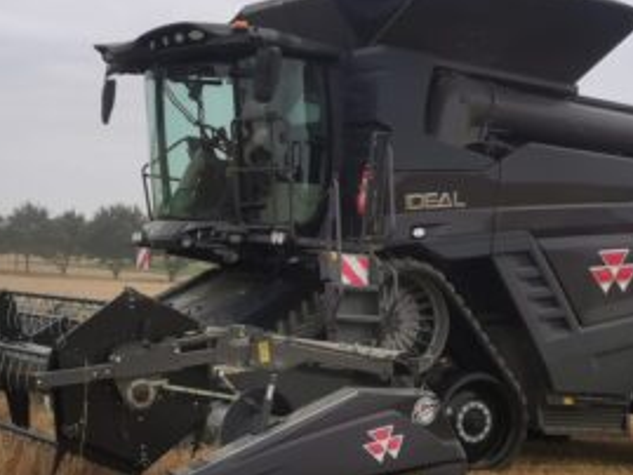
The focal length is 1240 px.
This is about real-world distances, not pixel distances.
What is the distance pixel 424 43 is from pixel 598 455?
130 inches

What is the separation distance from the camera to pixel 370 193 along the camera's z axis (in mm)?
7209

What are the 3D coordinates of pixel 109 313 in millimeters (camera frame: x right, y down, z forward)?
(-802, 297, 4803)

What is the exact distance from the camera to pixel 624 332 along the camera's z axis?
8.05 metres

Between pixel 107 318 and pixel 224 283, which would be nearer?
pixel 107 318

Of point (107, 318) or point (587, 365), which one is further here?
point (587, 365)

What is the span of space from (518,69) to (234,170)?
1949mm

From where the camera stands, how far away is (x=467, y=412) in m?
7.63

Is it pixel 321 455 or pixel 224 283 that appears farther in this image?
pixel 224 283

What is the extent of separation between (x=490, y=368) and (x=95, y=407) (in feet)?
11.7

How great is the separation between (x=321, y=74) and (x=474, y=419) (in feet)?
7.60

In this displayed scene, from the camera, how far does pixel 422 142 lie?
24.3 ft

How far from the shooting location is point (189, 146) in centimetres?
765

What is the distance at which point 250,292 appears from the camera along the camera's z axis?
306 inches

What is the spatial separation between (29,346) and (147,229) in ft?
8.05

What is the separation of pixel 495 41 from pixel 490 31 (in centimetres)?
9

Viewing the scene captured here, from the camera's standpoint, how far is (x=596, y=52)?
8.03 metres

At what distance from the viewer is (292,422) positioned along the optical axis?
15.3ft

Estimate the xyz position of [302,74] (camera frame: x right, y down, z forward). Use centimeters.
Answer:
(-8, -95, 737)

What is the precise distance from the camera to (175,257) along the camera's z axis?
27.1 ft

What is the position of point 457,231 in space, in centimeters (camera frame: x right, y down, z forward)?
(85, -3, 748)
